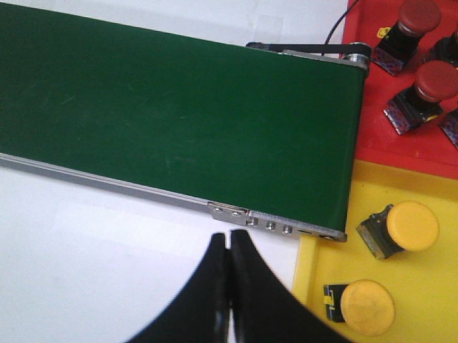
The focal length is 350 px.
To slide the yellow tray at [420, 280] to the horizontal centre of the photo, which way should it move, right or left?
Left.
If the gripper must move toward the yellow button at [412, 224], should it shift left or right in this view?
Right.
